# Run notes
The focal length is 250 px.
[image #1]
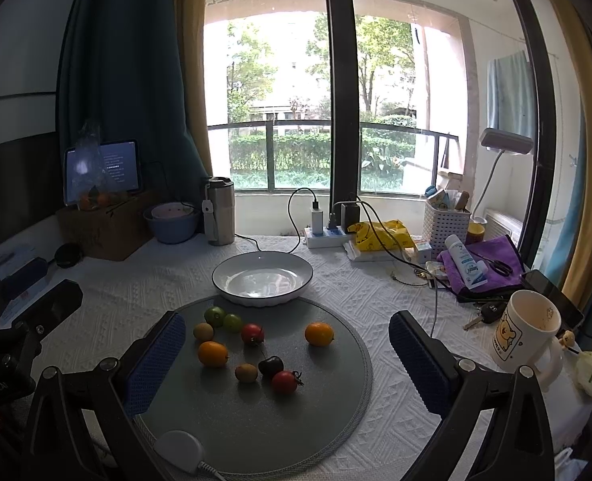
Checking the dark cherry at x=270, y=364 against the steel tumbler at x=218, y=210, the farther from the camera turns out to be the steel tumbler.
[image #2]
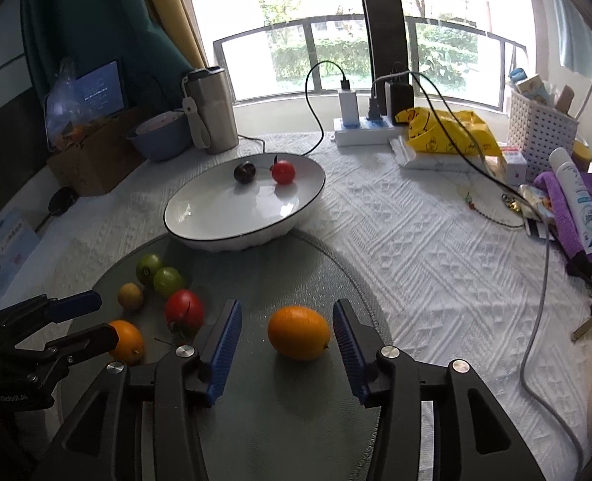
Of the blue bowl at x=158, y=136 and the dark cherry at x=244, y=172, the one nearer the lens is the dark cherry.
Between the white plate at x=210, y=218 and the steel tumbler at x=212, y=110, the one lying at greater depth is the steel tumbler.
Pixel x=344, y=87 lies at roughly 13.2 inches from the camera.
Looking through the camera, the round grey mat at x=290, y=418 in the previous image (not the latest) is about 8.0 inches away.
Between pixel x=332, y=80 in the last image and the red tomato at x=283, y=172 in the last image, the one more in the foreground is the red tomato at x=283, y=172 in the last image.
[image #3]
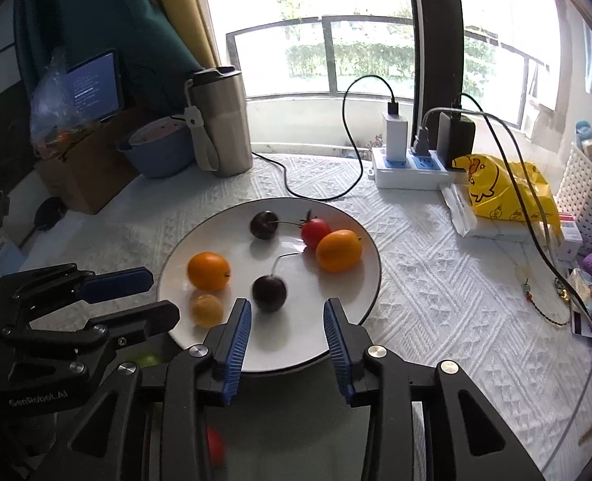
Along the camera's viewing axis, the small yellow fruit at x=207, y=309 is 6.4 inches out.
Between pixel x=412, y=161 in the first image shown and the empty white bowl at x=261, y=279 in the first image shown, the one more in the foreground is the empty white bowl at x=261, y=279 in the first image shown.
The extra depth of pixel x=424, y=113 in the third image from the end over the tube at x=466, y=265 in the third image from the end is 56.8 inches.
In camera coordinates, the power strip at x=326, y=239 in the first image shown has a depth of 23.0 inches.
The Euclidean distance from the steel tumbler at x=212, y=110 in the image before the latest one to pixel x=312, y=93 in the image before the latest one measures 63.4 inches.
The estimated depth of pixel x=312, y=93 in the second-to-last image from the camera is 65.4 inches.
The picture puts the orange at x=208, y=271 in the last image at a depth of 7.1 inches.
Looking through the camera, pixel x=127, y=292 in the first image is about 15.4 inches away.
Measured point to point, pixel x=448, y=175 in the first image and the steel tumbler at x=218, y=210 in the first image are 81.9 inches apart.
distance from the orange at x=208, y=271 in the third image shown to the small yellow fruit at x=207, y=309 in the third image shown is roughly 1.3 inches
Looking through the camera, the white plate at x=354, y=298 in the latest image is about 6.8 inches away.
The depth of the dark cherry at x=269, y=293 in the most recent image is 6.5 inches.
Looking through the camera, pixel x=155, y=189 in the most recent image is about 14.1 inches away.
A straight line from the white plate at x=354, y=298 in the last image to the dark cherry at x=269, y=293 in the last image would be 2.4 inches long.
